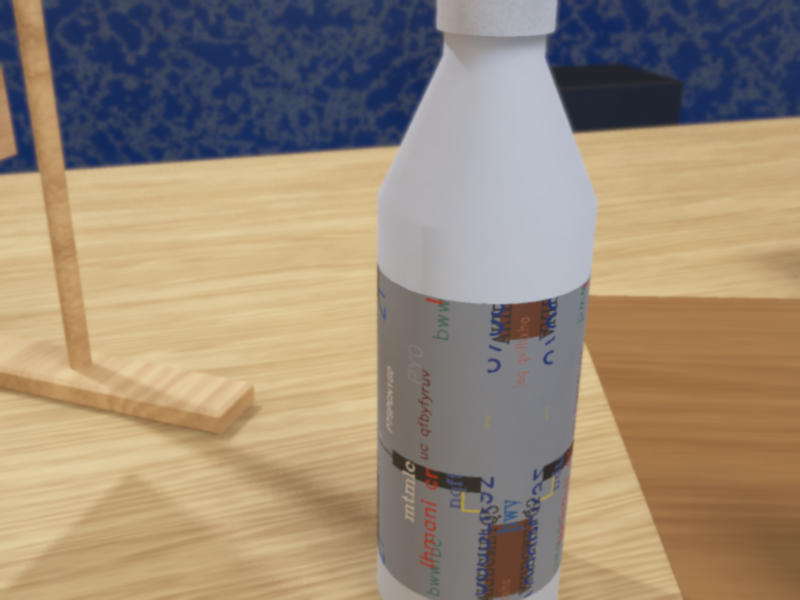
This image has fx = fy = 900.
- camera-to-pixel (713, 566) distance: 12.0 in
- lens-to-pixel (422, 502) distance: 10.1 in
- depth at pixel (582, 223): 9.0 in
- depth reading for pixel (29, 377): 15.8 in
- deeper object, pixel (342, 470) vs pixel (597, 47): Pixel (597, 47)
